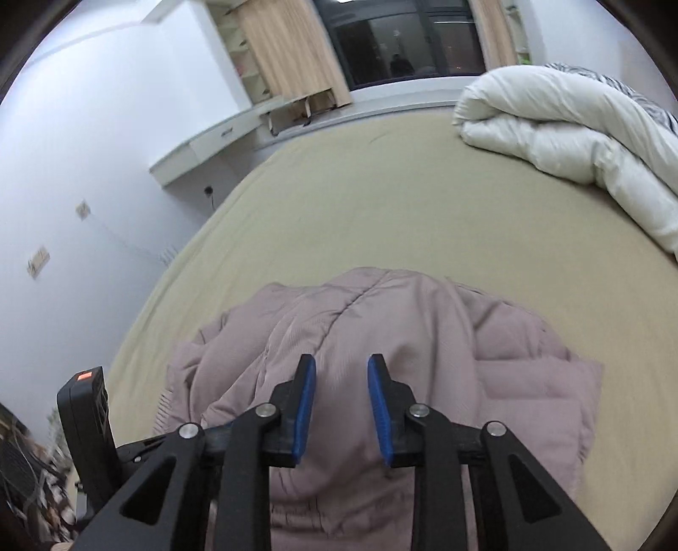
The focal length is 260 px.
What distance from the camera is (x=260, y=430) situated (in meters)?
0.07

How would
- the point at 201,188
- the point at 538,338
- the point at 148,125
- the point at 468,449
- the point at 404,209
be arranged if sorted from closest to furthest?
the point at 468,449
the point at 538,338
the point at 404,209
the point at 148,125
the point at 201,188

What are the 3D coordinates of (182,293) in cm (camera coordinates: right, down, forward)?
(-35.6, 0.1, 51.3)

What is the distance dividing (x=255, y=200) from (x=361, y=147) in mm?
402

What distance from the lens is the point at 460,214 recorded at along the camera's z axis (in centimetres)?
40.2

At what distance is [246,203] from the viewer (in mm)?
746

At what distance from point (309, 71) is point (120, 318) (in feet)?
9.46

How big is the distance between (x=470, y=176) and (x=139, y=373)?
0.81 metres

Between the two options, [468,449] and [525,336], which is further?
[525,336]

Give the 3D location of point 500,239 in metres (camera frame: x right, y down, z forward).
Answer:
(0.247, -0.082, 0.337)

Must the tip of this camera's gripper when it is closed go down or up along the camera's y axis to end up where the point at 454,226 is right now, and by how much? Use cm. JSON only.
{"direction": "up", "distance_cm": 14.6}

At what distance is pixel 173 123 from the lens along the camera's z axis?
1467mm

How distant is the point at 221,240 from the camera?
62.2 centimetres

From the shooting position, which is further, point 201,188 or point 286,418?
point 201,188

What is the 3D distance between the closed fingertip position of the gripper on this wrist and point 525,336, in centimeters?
17.7

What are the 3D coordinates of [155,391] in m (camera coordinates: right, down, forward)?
(-0.320, 0.171, 0.344)

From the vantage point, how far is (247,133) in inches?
74.55

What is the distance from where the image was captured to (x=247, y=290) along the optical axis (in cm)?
44.0

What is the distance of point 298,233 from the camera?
20.14 inches

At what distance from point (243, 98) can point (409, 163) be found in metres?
2.14

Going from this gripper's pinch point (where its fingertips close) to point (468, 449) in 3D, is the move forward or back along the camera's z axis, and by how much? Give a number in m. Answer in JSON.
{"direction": "back", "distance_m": 0.067}

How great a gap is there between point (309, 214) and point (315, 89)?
260.3 centimetres

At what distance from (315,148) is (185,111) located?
1675 mm

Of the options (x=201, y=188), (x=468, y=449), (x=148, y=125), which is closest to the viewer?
(x=468, y=449)

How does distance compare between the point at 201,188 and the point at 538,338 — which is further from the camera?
the point at 201,188

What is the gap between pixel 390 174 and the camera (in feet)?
1.89

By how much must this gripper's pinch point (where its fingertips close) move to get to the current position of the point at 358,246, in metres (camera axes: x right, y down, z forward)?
(0.030, -0.112, 0.291)
